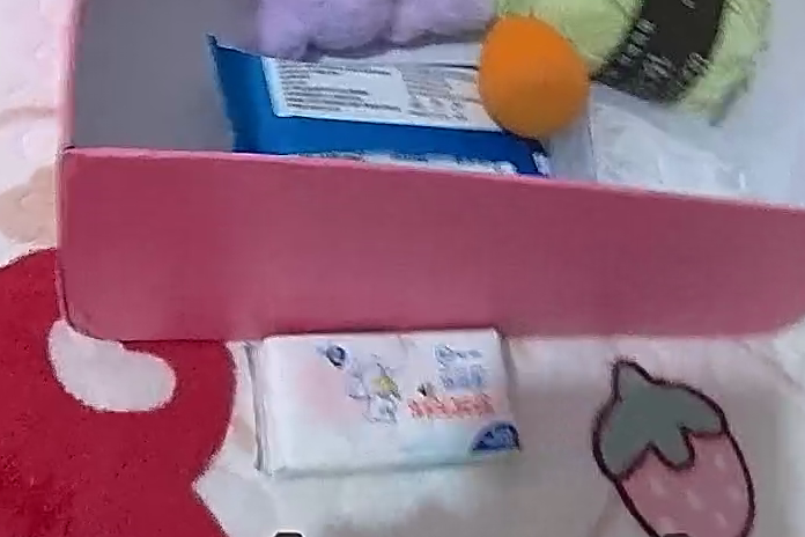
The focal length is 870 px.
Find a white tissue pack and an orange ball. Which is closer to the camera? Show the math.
White tissue pack: at (389, 398), depth ~ 26.4 cm
Orange ball: at (532, 70), depth ~ 29.7 cm
Compare the depths: 26.4 < 29.7
Answer: white tissue pack
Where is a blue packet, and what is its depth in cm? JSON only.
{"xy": [373, 110], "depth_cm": 28.6}
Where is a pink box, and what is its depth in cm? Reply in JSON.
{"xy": [488, 266], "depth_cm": 23.9}
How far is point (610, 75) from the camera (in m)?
0.333
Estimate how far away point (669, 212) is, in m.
0.221
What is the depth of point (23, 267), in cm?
24.4
